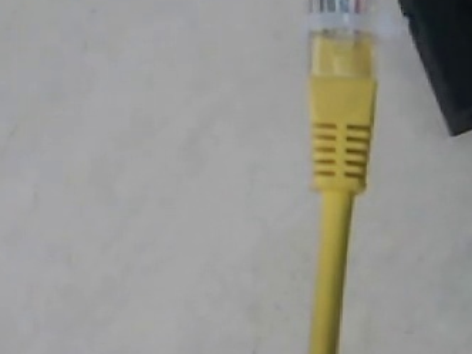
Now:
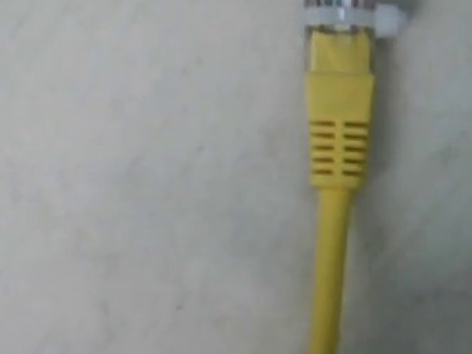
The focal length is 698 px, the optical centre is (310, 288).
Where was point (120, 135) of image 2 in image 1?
[390, 237]
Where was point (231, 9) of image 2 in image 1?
[459, 180]
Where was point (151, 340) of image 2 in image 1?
[390, 349]
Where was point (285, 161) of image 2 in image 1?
out of view
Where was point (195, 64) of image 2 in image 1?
[436, 205]
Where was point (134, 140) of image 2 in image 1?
[397, 240]
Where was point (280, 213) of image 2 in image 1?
out of view
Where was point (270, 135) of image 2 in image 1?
out of view
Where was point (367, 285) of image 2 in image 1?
out of view
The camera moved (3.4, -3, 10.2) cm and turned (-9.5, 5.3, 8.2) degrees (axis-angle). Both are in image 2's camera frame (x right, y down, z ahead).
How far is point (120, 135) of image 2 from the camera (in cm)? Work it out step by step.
Same point in image 1: (390, 237)
Lens distortion: small
Corrected for the turn = (390, 237) rotated by (9.5, -5.3, -8.2) degrees = (310, 112)
Parallax in x = 310 - 120 = 190 px
Pixels from centre = 310 - 310 = 0 px
Depth = (focal length · move right - pixels from centre · move ahead) / parallax = (698 · 3.4 - 0 · 10.2) / 190 = (2373.2 - 0) / 190 = 2373.2 / 190 = 12.5 cm
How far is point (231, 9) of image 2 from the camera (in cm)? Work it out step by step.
Same point in image 1: (459, 180)
Lens distortion: small
Corrected for the turn = (459, 180) rotated by (9.5, -5.3, -8.2) degrees = (372, 44)
Parallax in x = 372 - 231 = 141 px
Pixels from centre = 372 - 310 = 62 px
Depth = (focal length · move right - pixels from centre · move ahead) / parallax = (698 · 3.4 - 62 · 10.2) / 141 = (2373.2 - 632.4) / 141 = 1740.8 / 141 = 12.3 cm
